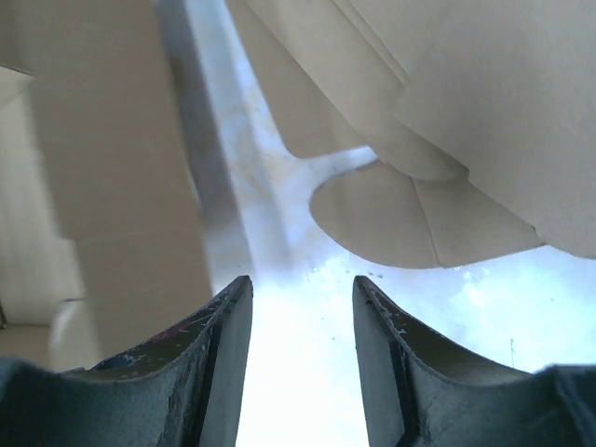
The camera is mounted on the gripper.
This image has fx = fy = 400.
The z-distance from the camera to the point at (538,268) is 0.16 m.
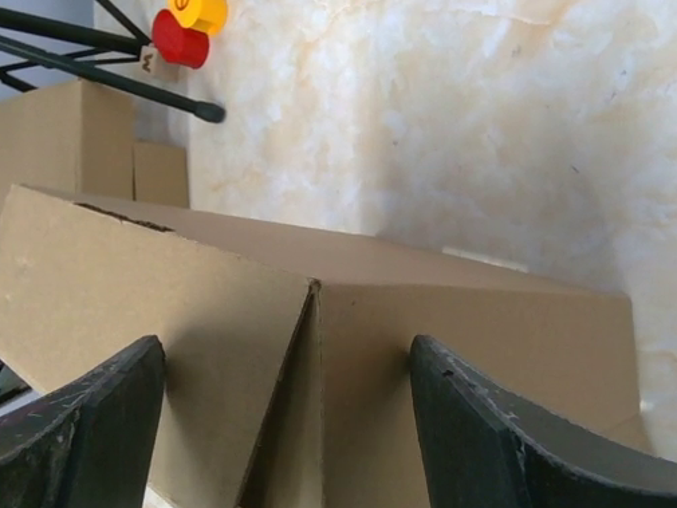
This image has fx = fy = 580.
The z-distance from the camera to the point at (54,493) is 0.08 m.
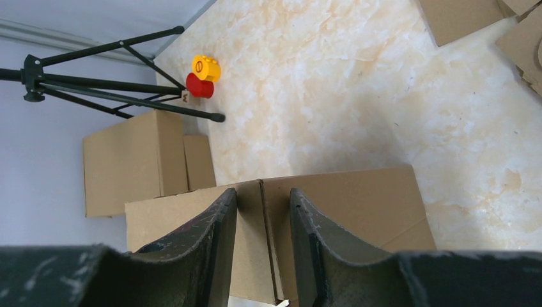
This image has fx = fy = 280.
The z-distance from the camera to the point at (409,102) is 0.33 m.
